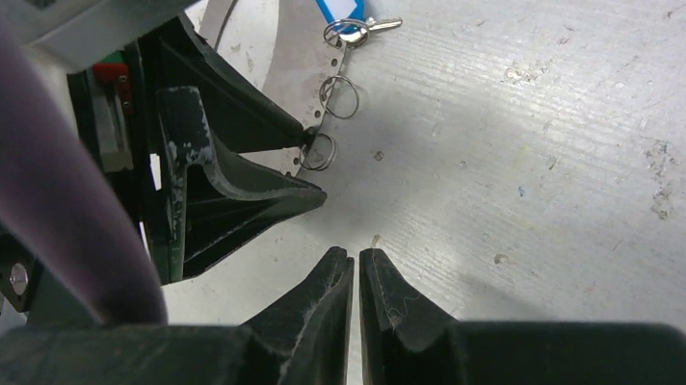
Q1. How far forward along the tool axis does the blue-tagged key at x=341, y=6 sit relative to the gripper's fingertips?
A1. 13.6 cm

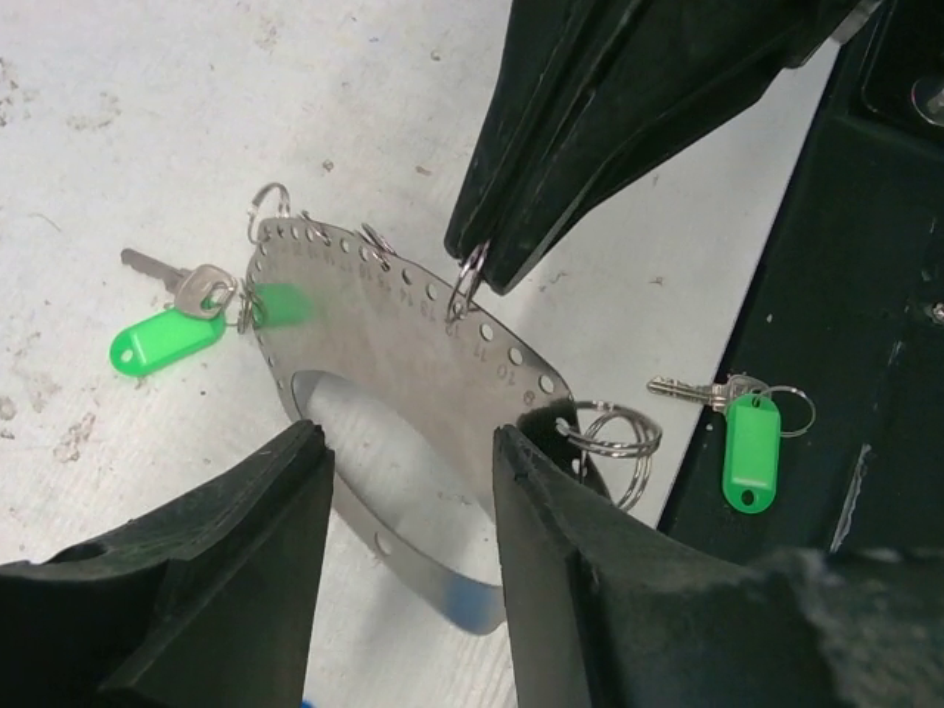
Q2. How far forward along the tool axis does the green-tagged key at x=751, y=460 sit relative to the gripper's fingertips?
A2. 5.3 cm

